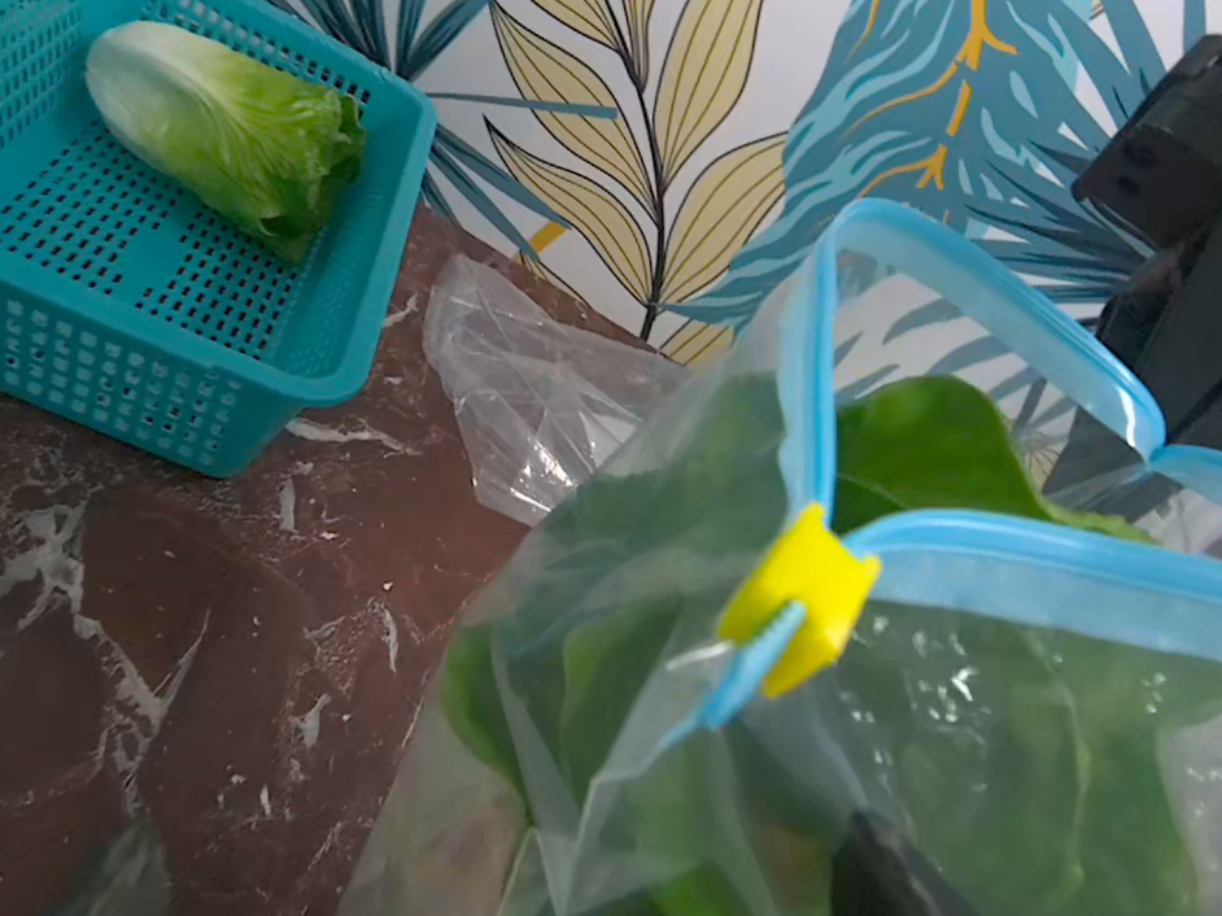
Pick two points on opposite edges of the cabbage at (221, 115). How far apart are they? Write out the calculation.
Real size ≈ 9.1 cm
Endpoints: (177, 181), (258, 62)
Apparent size = sqrt((258 - 177)^2 + (181 - 62)^2) = 144 px
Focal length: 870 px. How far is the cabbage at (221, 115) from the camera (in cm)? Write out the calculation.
Distance = focal length * real size / apparent size = 870 * 9.1 / 144 = 55.0 cm
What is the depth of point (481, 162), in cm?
78.3
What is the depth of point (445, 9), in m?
0.725
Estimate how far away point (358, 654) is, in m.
0.426
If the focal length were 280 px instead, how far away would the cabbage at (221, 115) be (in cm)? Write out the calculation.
Distance = focal length * real size / apparent size = 280 * 9.1 / 144 = 17.7 cm
